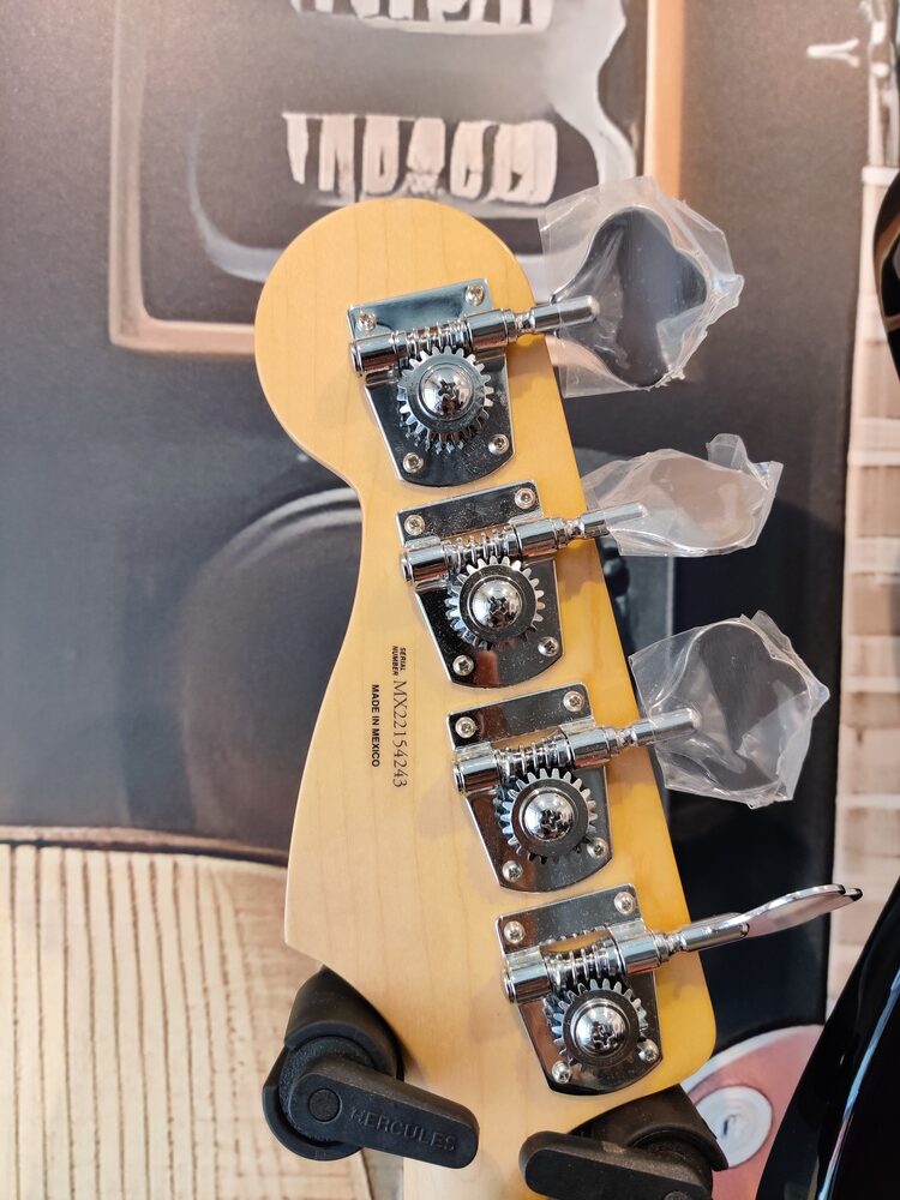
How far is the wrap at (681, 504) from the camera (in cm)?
20.3
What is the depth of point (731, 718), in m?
0.198
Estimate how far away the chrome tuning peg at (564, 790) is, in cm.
20.2
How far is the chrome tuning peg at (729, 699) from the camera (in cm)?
20.3
